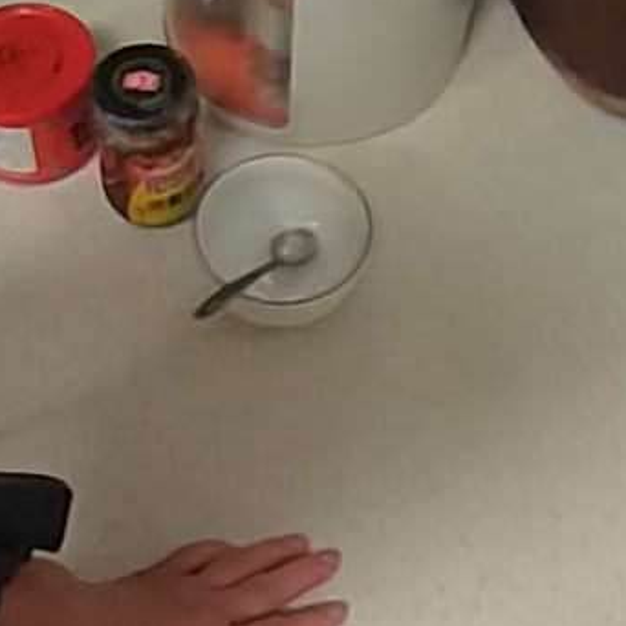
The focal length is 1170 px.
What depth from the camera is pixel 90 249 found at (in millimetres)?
749

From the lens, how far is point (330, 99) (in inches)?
30.26

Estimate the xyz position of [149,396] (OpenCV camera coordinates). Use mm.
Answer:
(-101, 51, 718)

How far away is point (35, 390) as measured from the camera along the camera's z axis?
709mm

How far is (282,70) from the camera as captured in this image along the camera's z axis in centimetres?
78.9

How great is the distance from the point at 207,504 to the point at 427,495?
0.130 metres

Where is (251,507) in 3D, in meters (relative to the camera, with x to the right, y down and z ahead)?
(-0.036, 0.113, 0.691)

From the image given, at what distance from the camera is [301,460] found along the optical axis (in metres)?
0.705

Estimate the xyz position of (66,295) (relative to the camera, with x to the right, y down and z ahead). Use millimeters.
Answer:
(-156, -11, 734)

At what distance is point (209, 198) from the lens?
738mm

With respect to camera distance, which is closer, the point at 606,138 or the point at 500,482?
the point at 500,482

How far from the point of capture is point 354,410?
28.44 inches

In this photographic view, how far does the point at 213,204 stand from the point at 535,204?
227mm

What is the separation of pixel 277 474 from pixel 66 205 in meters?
0.226

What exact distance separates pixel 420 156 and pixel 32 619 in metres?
0.420

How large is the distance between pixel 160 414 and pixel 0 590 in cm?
19.9

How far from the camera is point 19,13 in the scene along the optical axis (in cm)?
72.7

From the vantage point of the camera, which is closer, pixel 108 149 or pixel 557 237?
pixel 108 149

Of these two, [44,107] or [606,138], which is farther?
[606,138]

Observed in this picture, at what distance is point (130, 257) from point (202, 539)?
187mm

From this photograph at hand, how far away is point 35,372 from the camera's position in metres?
0.714
